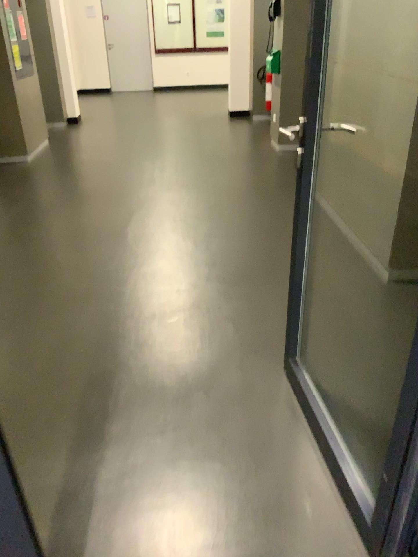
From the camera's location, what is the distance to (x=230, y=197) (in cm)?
414

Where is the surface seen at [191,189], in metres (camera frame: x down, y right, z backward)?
(-0.78, -0.16, -4.38)

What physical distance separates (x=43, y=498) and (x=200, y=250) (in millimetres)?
1945

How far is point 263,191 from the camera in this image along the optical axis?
168 inches

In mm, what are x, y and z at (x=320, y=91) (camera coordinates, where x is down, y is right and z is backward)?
(-586, 362, -1507)

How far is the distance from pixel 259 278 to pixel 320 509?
152cm

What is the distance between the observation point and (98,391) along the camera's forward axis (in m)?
1.99

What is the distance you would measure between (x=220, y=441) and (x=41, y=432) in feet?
2.27

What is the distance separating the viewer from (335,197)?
3277 mm

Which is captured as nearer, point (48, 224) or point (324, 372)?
point (324, 372)

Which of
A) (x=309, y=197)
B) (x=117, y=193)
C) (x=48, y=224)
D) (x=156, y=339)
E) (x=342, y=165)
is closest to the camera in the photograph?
(x=309, y=197)

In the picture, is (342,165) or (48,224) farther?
(48,224)

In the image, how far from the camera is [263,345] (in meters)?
2.23

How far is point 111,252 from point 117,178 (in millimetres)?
1761

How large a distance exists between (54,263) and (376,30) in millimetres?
2439

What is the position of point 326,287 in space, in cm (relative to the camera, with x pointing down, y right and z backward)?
(6, 50, -195)

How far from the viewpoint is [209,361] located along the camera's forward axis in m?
2.15

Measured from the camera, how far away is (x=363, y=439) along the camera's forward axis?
1688 mm

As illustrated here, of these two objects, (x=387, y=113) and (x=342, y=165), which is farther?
(x=342, y=165)

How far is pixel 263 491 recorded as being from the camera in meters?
1.54

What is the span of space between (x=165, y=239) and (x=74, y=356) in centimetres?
138

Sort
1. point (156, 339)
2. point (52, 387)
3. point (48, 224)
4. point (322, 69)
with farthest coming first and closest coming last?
1. point (48, 224)
2. point (156, 339)
3. point (52, 387)
4. point (322, 69)

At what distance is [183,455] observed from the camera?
168cm
